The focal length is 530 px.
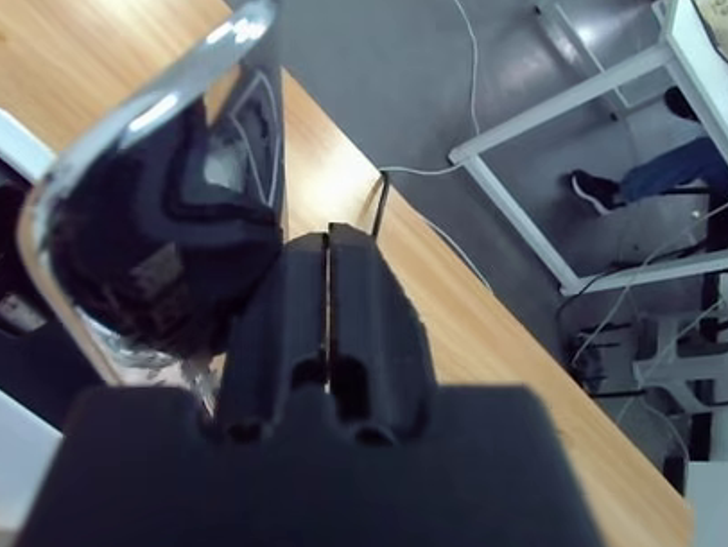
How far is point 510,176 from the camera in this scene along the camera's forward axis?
2159 millimetres

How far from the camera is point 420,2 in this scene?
2051mm

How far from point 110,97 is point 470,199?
5.474 feet

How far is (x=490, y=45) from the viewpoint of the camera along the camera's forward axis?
2.30m

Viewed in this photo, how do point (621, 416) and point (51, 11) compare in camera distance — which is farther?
point (621, 416)

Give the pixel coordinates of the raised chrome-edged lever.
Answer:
(169, 203)

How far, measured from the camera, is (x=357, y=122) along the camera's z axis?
66.32 inches

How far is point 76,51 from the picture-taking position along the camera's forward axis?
1.247 feet

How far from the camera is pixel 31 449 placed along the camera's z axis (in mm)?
139

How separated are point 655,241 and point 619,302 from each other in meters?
0.68

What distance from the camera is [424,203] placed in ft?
5.88

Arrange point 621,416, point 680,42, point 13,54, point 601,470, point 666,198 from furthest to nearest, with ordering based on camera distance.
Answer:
point 666,198 → point 621,416 → point 680,42 → point 601,470 → point 13,54

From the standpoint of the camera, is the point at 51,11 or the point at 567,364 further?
the point at 567,364

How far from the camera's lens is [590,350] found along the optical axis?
207.5 centimetres

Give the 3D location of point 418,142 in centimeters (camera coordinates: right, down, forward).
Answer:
(18.6, -45.0, 185.2)

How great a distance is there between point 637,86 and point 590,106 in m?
0.44

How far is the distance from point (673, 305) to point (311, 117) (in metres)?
2.69

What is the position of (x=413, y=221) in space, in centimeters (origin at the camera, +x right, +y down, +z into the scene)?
(5.2, -5.6, 57.8)
